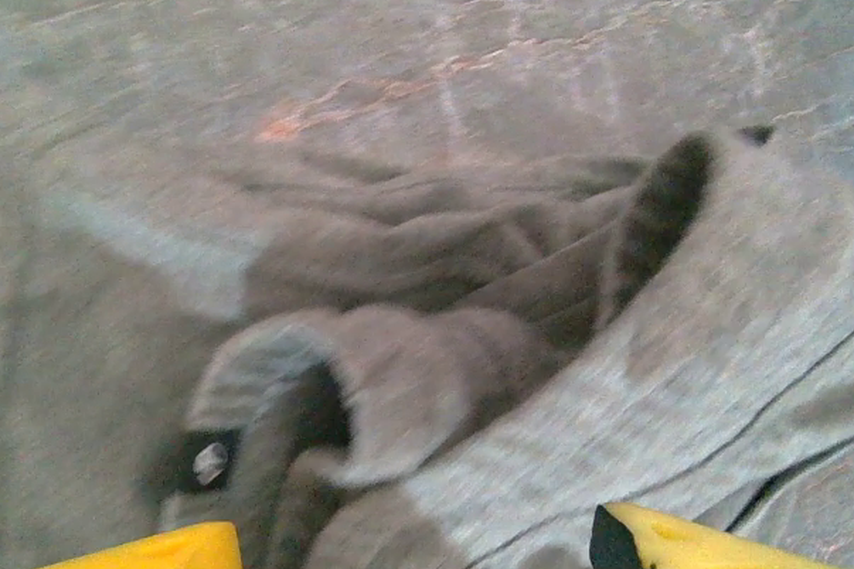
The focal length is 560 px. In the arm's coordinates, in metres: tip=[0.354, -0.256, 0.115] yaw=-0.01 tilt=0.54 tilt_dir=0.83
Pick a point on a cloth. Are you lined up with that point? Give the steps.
Cloth: at (487, 354)
Going straight down, the gripper lands at: (368, 484)
Offset right in the picture ≈ 0.032 m
Offset up in the picture ≈ 0.025 m
Picture right, in the arm's axes = (cos(yaw), sin(yaw)) = (cos(-0.01), sin(-0.01)) = (1.000, -0.010)
Picture up, in the arm's axes = (-sin(yaw), cos(yaw)) = (0.010, 1.000)
Move = offset right × picture right + offset up × picture up = 0.032 × (1.000, -0.010) + 0.025 × (0.010, 1.000) = (0.032, 0.025) m
Goal = tip + move = (0.354, -0.256) + (0.032, 0.025) = (0.386, -0.231) m
Distance to move = √(0.032² + 0.025²) = 0.041 m
Lined up (within 0.02 m)? 0.041 ≥ 0.02, so no
